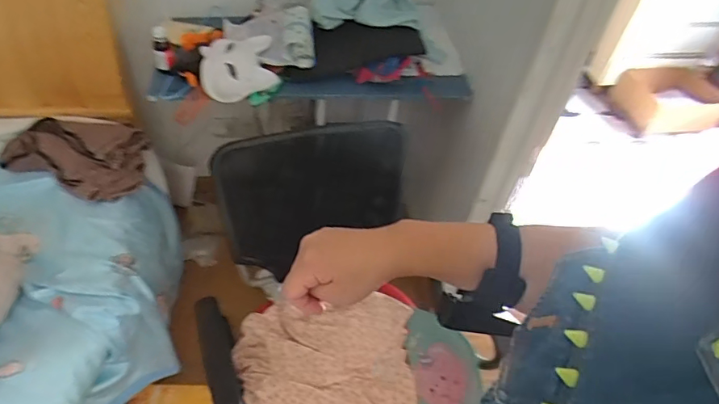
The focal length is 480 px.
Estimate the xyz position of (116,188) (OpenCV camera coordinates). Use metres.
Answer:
(-0.670, -0.037, 1.272)

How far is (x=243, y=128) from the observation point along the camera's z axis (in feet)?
5.787

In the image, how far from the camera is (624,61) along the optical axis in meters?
2.378

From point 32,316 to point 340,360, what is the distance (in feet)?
2.228

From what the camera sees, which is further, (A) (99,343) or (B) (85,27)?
(B) (85,27)

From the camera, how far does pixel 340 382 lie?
3.378ft

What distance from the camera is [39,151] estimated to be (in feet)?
4.193

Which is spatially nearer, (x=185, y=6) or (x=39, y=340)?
(x=39, y=340)

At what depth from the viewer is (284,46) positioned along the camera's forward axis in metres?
1.149

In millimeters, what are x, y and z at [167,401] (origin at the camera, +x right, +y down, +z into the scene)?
(-529, 549, 1292)

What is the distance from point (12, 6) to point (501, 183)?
144.3 centimetres

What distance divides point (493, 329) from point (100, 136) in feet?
4.087

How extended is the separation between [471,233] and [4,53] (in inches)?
60.41

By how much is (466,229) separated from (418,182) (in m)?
0.802

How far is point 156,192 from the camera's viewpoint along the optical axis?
4.720 feet

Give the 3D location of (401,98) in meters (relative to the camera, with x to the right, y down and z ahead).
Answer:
(0.099, -0.251, 1.185)

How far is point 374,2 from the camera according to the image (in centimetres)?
123.3

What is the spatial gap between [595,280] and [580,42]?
2.610 feet

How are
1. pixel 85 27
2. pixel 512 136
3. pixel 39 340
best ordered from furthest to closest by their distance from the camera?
pixel 85 27, pixel 512 136, pixel 39 340

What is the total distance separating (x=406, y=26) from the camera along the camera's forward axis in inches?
48.94

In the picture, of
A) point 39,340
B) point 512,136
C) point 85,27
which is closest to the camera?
point 39,340

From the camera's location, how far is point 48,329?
963 millimetres

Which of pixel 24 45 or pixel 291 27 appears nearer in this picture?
pixel 291 27
